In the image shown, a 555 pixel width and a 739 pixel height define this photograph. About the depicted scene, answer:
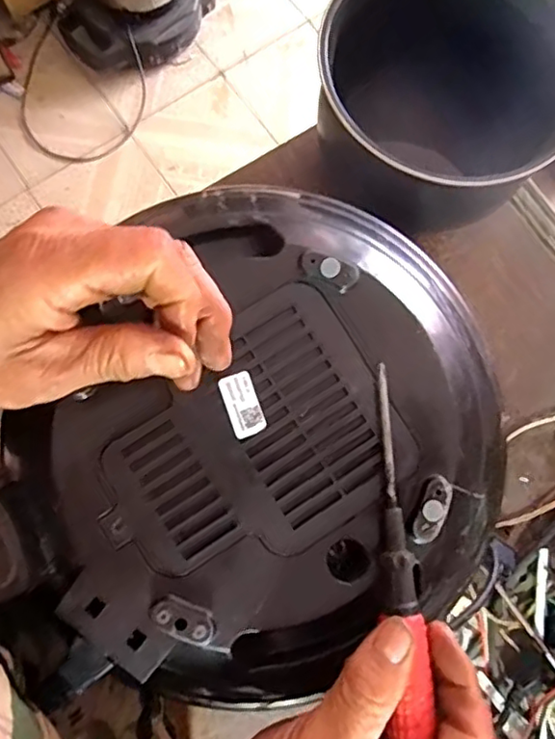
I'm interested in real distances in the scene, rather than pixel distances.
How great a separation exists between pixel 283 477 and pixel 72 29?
5.464 ft

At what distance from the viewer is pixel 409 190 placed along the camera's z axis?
591 mm

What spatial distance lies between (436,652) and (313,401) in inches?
4.92

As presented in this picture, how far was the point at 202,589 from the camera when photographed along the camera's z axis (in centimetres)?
29.0

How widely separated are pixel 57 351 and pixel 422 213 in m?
0.455

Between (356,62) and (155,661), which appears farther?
(356,62)

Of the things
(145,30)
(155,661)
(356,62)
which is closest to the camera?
(155,661)

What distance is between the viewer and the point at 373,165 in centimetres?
58.6

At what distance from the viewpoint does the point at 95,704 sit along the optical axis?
39.2cm

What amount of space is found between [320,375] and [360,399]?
2.3cm

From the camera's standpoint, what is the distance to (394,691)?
25.6 cm

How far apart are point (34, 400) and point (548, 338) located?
21.58 inches

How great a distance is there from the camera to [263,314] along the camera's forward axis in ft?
0.994

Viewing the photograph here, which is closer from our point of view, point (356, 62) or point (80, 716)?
point (80, 716)

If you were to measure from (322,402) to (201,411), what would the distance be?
0.059 meters

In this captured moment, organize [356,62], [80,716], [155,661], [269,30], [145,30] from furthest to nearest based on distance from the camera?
[269,30] > [145,30] > [356,62] > [80,716] > [155,661]

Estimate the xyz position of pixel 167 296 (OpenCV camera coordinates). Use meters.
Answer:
(-0.043, -0.029, 0.236)

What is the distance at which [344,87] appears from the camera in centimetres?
68.3

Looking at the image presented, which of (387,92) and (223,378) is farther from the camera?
(387,92)

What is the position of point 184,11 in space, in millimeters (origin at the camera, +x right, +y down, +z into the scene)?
(-244, -942, 1549)

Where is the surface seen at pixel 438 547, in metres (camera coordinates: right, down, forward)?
(0.079, 0.087, 0.300)

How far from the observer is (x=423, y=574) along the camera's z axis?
30.5cm

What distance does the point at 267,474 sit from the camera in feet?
0.972
